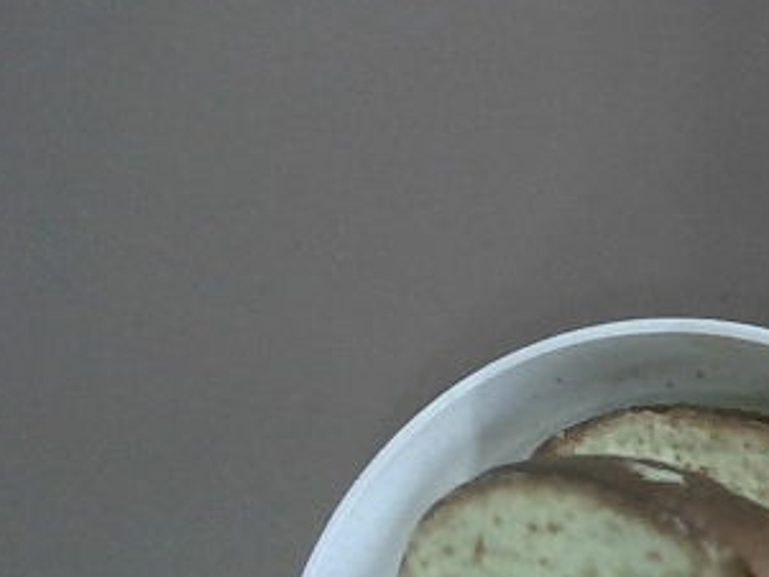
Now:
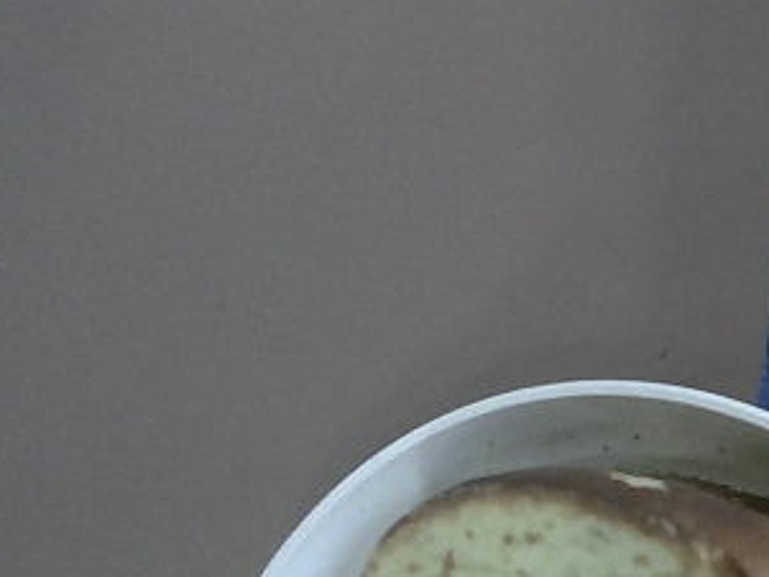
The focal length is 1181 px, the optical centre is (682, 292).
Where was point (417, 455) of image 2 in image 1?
[481, 394]
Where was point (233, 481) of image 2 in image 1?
[307, 418]
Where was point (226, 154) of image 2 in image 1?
[297, 104]
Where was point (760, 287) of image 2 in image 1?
out of view
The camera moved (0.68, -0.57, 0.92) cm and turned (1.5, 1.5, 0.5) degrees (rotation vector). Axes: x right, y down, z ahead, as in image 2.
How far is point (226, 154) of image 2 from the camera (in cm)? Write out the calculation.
Same point in image 1: (297, 104)
Lens distortion: small
With the camera's turn undone = (297, 104) rotated by (-1.5, -1.5, -0.5) degrees = (263, 138)
Parallax in x = 263 - 226 = 37 px
Pixels from centre = 263 - 682 = -419 px
Depth = (focal length * move right - pixels from centre * move ahead) / parallax = (1181 * 0.68 - (-419) * 0.92) / 37 = (803.08 - (-385.48)) / 37 = 1188.56 / 37 = 32.1 cm
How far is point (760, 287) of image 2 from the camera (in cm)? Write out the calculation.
Same point in image 1: out of view, so can't triangulate
Depth ≈ 25.6 cm
